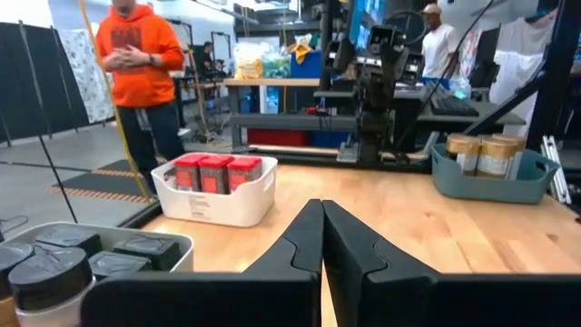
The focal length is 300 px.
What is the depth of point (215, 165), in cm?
52.6
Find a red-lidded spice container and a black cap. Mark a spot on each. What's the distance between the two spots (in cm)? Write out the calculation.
Red-lidded spice container: at (212, 163), depth ≈ 52.8 cm
Black cap: at (51, 277), depth ≈ 20.1 cm
Difference in the image plane ≈ 8.5 cm
Depth difference = 52.8 − 20.1 = 32.7 cm
Distance = √(difference in the image plane² + depth difference²) = √(8.5² + 32.7²) = 33.8 cm
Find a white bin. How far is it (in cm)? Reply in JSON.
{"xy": [237, 209], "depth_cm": 46.9}
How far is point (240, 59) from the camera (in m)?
2.495
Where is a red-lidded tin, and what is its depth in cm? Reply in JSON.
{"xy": [188, 183], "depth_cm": 54.5}
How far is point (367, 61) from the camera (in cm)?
56.1
